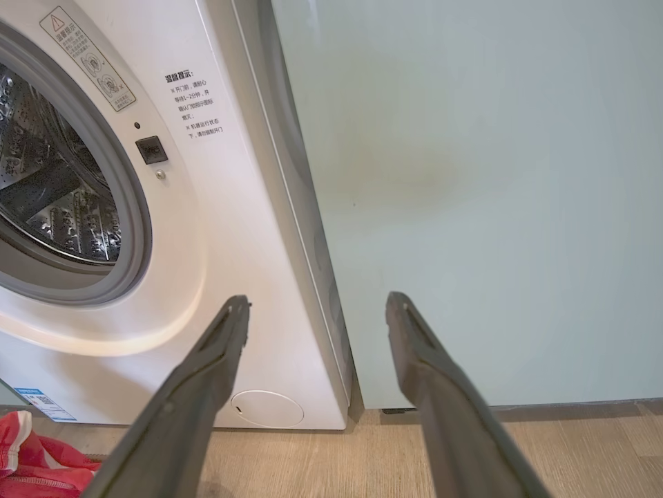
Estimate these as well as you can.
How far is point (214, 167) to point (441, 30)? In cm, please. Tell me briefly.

The distance separating point (214, 167) and point (441, 30) is roughly 19.1 cm.

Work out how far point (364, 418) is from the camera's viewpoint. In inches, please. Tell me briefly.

The camera is separated from point (364, 418) by 22.1 in.

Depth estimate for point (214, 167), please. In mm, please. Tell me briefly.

Looking through the camera, point (214, 167) is about 273 mm away.

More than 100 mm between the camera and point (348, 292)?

yep

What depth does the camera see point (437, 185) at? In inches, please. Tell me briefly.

The camera sees point (437, 185) at a depth of 11.0 in.

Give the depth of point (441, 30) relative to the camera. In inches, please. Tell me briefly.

Point (441, 30) sits 8.6 in from the camera.

